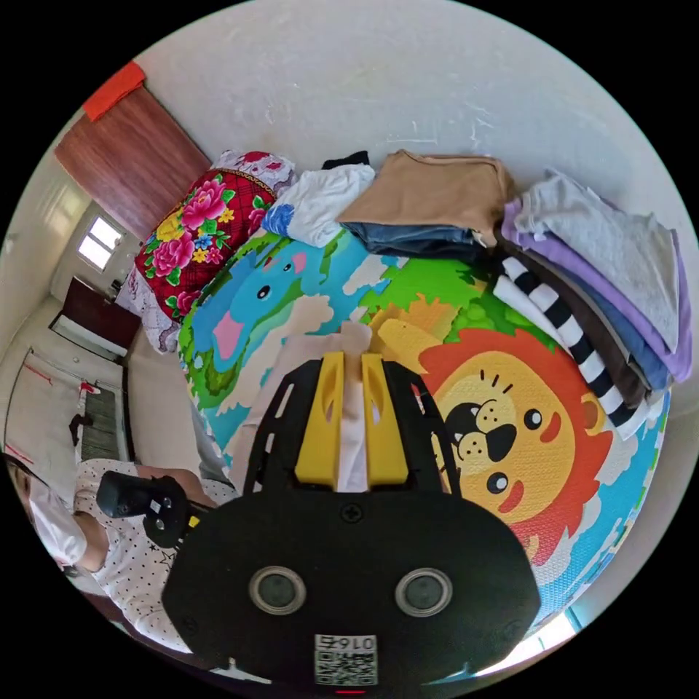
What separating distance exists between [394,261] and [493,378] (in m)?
0.294

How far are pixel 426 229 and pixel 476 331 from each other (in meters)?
0.189

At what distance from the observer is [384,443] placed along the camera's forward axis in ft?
0.226

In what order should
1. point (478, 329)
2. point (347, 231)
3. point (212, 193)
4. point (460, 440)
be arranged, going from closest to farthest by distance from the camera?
point (460, 440) < point (478, 329) < point (347, 231) < point (212, 193)

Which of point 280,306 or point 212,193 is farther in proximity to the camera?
point 212,193

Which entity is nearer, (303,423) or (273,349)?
(303,423)

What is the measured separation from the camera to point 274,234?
0.630 meters

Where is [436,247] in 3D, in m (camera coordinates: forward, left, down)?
(0.336, -0.158, -0.202)

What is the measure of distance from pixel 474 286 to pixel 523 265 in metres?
0.099

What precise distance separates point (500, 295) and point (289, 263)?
1.673ft

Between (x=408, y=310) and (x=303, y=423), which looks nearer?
(x=303, y=423)

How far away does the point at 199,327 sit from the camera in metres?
0.581

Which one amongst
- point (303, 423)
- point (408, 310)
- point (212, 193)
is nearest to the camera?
point (303, 423)

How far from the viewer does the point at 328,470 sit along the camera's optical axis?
0.198ft

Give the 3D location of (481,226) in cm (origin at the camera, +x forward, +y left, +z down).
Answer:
(24.5, -20.3, -20.2)

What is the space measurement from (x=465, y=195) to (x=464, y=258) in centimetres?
12.3

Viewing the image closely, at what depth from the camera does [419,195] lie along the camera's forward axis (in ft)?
1.054

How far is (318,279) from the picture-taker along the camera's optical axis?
45.3 cm

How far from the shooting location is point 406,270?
1.237ft

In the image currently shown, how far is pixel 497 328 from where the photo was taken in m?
0.275

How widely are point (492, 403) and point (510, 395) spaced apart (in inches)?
1.20

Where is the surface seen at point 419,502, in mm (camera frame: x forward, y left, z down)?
(46, -18, 40)

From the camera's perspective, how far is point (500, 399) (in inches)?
9.32
